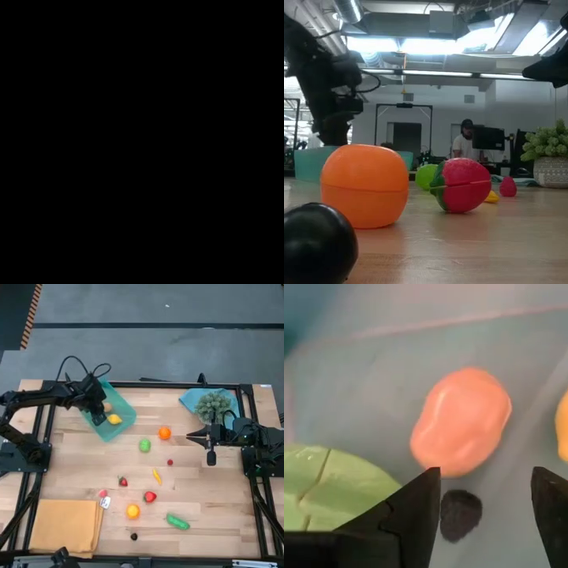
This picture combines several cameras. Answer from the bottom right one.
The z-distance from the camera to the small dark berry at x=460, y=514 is 145 mm.
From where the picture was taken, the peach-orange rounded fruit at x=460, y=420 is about 120 mm away.
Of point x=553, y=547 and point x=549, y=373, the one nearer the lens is point x=553, y=547.
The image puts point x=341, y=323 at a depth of 178 mm.
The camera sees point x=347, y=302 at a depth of 179 mm.
